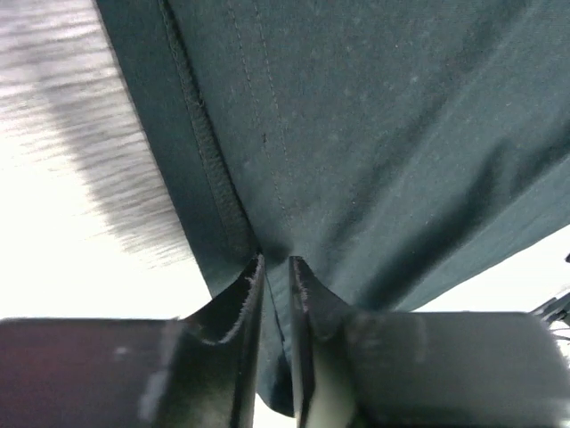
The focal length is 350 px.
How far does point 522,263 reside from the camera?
34.4 cm

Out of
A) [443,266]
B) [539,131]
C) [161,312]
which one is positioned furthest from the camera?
[443,266]

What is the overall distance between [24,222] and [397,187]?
14.1cm

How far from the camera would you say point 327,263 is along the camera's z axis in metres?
0.17

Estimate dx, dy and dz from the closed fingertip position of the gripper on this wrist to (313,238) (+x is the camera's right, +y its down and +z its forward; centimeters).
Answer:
(1.6, -0.8, 0.8)

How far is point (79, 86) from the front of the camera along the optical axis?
0.274 feet

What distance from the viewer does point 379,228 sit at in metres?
0.18

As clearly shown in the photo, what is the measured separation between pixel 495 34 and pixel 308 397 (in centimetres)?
14.2

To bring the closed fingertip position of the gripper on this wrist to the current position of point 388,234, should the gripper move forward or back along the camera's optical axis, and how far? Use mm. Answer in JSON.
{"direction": "forward", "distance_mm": 35}

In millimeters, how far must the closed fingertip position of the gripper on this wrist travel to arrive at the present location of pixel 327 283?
47

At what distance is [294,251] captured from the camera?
0.16 meters

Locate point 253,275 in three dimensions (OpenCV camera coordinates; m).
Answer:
(-0.011, 0.020, 0.116)

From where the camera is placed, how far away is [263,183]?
0.415 feet

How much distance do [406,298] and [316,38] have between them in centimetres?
18.6

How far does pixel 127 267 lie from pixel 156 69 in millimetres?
68

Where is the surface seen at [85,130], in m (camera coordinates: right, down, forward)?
(-0.052, -0.022, 0.090)

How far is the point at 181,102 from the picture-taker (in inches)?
3.84

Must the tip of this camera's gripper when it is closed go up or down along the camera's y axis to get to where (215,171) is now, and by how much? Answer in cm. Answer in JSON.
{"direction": "up", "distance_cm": 3.3}

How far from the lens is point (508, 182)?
196 mm

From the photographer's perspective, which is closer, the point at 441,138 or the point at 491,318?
the point at 491,318

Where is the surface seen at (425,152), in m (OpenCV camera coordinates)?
(0.062, -0.028, 0.154)

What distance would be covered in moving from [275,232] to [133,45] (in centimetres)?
8.4

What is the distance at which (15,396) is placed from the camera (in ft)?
0.10

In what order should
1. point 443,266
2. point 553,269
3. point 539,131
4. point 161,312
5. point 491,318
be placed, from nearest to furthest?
point 491,318 < point 161,312 < point 539,131 < point 443,266 < point 553,269

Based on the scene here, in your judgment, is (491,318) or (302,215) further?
(302,215)

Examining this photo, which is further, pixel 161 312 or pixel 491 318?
pixel 161 312
